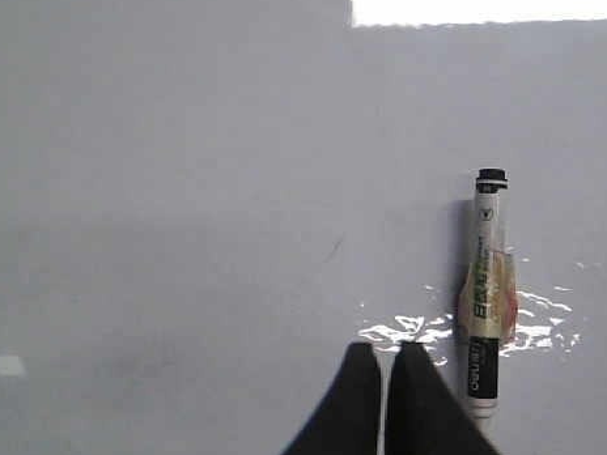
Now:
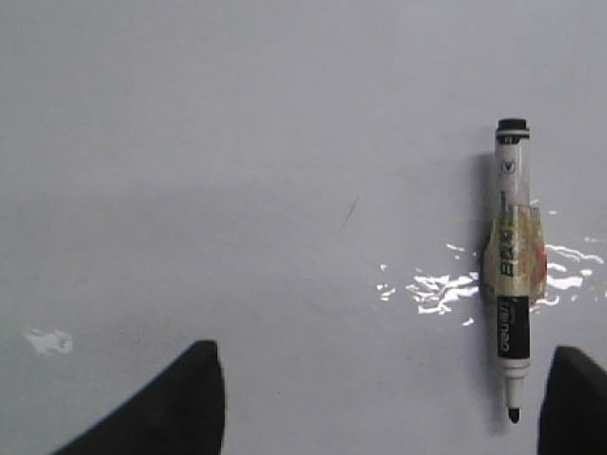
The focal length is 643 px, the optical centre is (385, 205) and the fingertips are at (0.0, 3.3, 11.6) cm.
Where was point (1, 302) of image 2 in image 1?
out of view
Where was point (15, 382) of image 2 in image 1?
[0, 402]
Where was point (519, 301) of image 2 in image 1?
[490, 343]
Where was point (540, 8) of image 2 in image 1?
[524, 62]
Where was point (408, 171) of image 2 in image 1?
[391, 212]
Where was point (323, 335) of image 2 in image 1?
[303, 367]
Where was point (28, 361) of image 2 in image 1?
[16, 383]
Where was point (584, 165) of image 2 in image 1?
[556, 217]
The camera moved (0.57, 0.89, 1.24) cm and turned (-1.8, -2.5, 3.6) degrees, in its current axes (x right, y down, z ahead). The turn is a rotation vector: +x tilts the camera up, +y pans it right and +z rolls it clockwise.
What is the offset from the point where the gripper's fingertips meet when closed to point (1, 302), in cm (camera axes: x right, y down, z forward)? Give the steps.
Match in image 1: out of view, so can't triangulate
Depth ≈ 29.7 cm
Right of the camera ≈ -17.5 cm
Down from the camera ≈ 4.4 cm
Offset = (right, down, depth) − fingertips = (-17.5, 4.4, 29.7) − (0.0, 3.3, 11.6) = (-17.5, 1.1, 18.1) cm
Between the fingers? no
